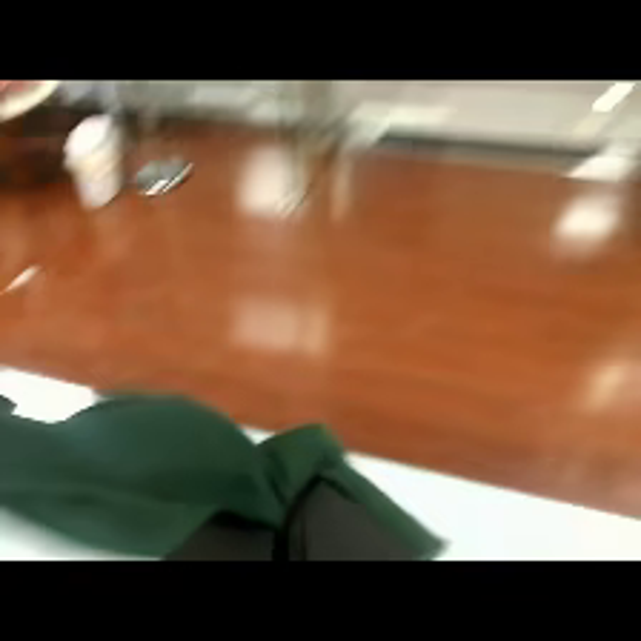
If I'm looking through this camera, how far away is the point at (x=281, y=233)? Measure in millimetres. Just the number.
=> 1234
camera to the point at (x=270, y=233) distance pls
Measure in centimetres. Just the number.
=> 123.8
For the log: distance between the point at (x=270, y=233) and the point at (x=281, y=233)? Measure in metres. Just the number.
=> 0.022
